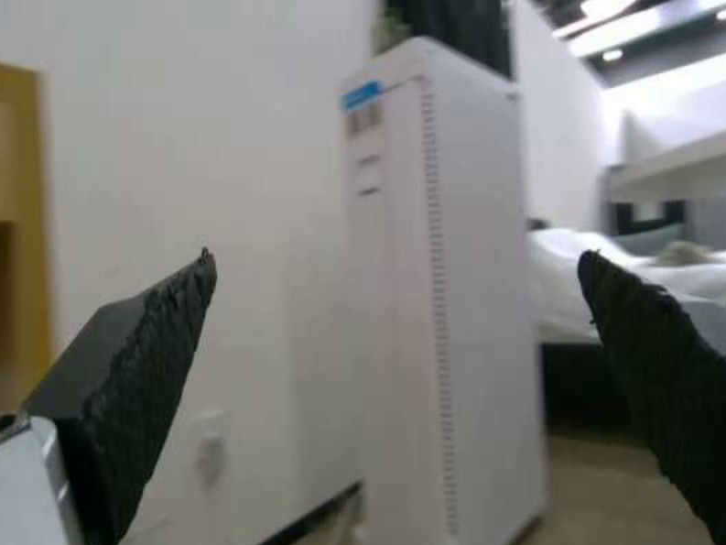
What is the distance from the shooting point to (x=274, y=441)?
125.3cm

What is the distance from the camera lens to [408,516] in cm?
97.4

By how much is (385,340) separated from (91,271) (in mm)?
636

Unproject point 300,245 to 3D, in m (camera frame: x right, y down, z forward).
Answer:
(-0.188, -0.063, 1.343)

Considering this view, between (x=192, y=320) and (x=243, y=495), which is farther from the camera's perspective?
(x=243, y=495)

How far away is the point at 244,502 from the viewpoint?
3.873 ft

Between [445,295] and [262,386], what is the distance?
1.914 feet

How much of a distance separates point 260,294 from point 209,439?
0.310 meters

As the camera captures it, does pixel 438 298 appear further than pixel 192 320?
Yes

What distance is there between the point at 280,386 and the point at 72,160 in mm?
662

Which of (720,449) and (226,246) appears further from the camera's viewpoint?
(226,246)

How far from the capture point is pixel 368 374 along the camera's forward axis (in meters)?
1.030

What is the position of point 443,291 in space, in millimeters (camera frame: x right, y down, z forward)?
(164, 29, 906)

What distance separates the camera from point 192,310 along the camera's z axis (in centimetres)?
11.2

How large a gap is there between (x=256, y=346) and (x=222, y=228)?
258mm

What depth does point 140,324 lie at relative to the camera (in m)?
0.090

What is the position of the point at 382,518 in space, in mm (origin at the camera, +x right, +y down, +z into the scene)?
(44, 428, 1030)

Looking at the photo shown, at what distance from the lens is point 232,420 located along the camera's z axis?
1158 millimetres

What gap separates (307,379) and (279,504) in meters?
0.273

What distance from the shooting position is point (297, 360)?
132.1 centimetres

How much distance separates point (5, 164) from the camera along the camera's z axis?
324 mm
